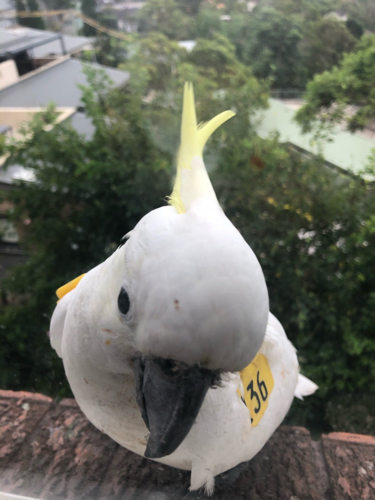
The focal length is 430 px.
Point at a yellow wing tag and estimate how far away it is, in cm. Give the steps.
Location: (257, 387)
Edges: (254, 426), (258, 354)
Apparent size = sqrt((258 - 254)^2 + (426 - 354)^2) = 72 px
True size: about 5.7 cm
Depth = focal length * true size / apparent size = 430 * 5.7 / 72 = 34.0 cm
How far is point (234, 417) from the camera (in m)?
0.317
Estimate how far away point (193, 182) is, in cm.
25.4
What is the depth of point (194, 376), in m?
0.218
